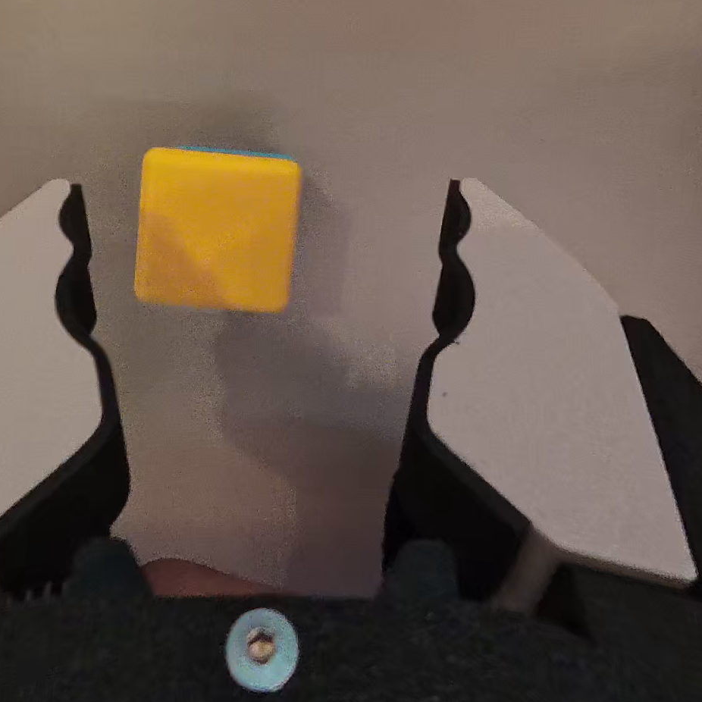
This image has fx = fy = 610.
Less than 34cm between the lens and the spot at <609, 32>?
Yes.
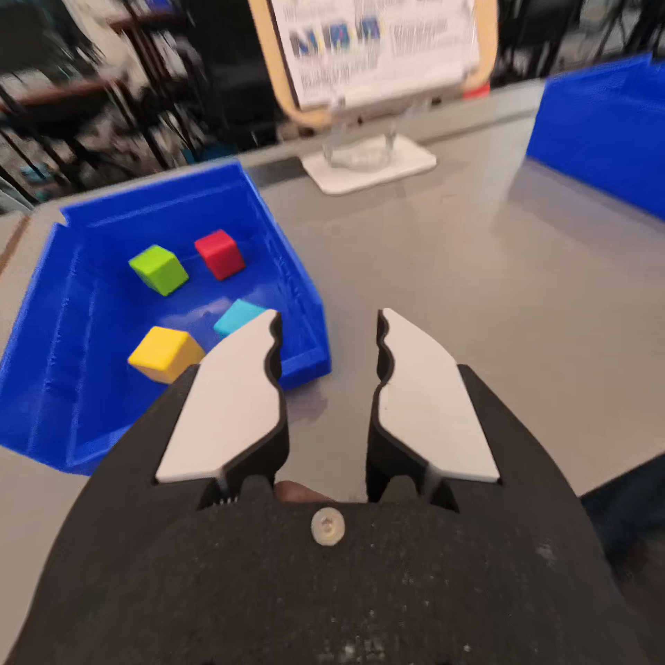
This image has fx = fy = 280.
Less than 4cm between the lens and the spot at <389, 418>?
No.
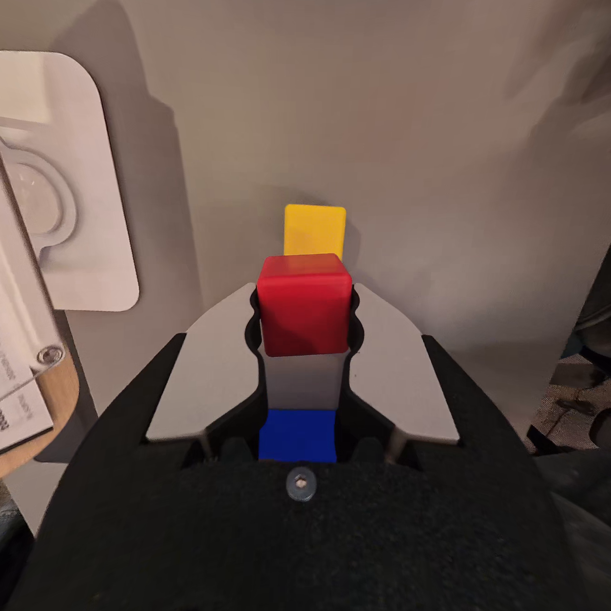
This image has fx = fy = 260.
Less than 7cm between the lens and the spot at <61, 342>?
No.
